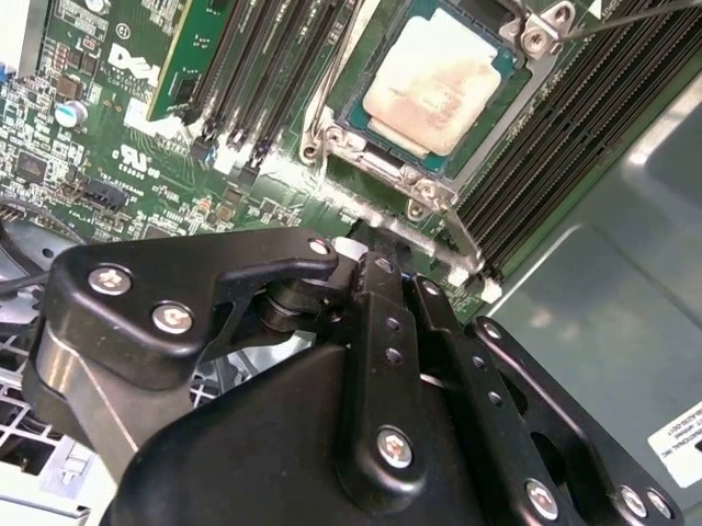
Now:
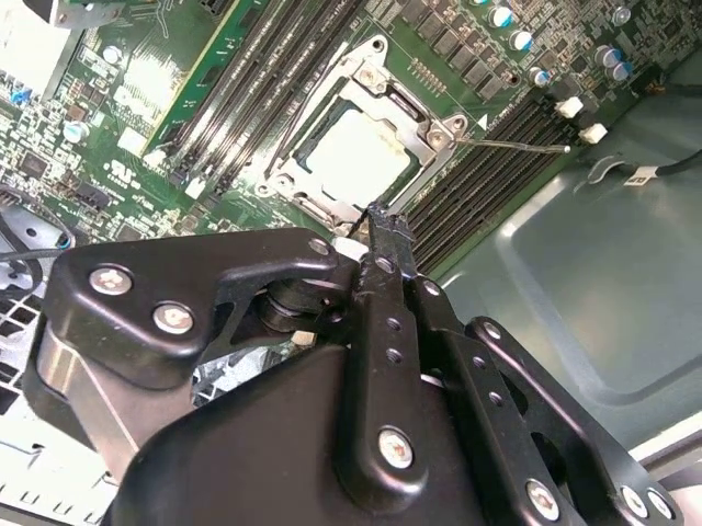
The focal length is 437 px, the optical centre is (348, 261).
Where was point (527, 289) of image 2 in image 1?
[700, 225]
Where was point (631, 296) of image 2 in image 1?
out of view
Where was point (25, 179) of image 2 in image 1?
[25, 186]
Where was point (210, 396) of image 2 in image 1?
hidden
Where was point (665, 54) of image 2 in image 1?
out of view
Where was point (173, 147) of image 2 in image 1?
[191, 111]
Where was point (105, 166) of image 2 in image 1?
[114, 154]
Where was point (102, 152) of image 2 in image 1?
[107, 137]
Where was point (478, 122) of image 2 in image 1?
[589, 8]
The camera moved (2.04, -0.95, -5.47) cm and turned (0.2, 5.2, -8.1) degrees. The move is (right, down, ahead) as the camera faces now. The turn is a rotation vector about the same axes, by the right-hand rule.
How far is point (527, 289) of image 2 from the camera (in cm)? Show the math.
Match in image 1: (700, 225)
Lens distortion: small
Without the rotation = (700, 225) rotated by (-0.2, -5.2, 8.1) degrees = (640, 273)
Shift in x = 640 - 527 = 113 px
Pixels from centre = 640 - 348 = 292 px
Depth = (focal length * move right - pixels from centre * move ahead) / shift = (437 * 2.04 - 292 * (-5.47)) / 113 = (891.48 - (-1597.24)) / 113 = 2488.72 / 113 = 22.0 cm
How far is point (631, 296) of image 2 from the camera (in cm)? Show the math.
Match in image 1: out of view, so can't triangulate
Depth: about 16.9 cm
